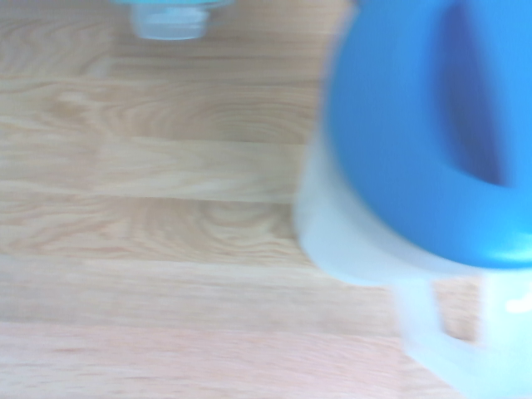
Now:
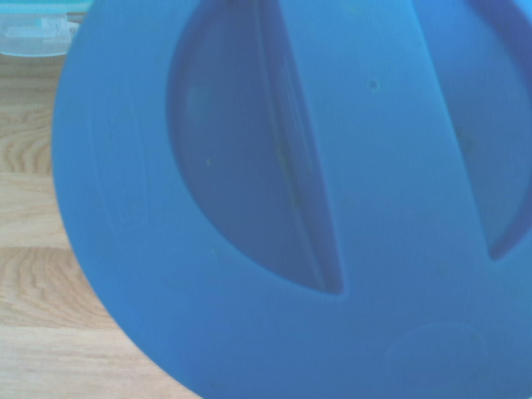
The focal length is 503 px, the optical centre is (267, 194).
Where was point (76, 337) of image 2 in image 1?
[197, 269]
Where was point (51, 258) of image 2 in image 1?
[174, 207]
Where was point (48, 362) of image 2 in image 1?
[176, 288]
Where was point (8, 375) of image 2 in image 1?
[145, 299]
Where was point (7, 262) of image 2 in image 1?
[139, 209]
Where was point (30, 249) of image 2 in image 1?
[157, 199]
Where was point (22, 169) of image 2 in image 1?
[147, 134]
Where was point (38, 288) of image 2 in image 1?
[165, 230]
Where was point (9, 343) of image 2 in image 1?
[144, 274]
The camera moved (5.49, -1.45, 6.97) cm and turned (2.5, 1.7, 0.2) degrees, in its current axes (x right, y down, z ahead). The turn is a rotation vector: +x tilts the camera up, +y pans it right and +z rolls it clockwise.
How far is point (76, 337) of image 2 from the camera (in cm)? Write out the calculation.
Match in image 1: (197, 269)
Lens distortion: small
Without the rotation = (197, 269) rotated by (-2.5, -1.7, -0.2) degrees = (181, 292)
Shift in x = 181 − 76 = 105 px
Pixels from centre = 181 − 267 = -86 px
Depth = (focal length × move right − pixels from centre × move ahead) / shift = (503 × 5.49 − (-86) × 6.97) / 105 = (2761.47 − (-599.42)) / 105 = 3360.89 / 105 = 32.0 cm
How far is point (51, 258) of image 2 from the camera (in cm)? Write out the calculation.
Match in image 1: (174, 207)
Lens distortion: small
Without the rotation = (174, 207) rotated by (-2.5, -1.7, -0.2) degrees = (158, 229)
Shift in x = 158 − 51 = 107 px
Pixels from centre = 158 − 267 = -109 px
Depth = (focal length × move right − pixels from centre × move ahead) / shift = (503 × 5.49 − (-109) × 6.97) / 107 = (2761.47 − (-759.73)) / 107 = 3521.2 / 107 = 32.9 cm
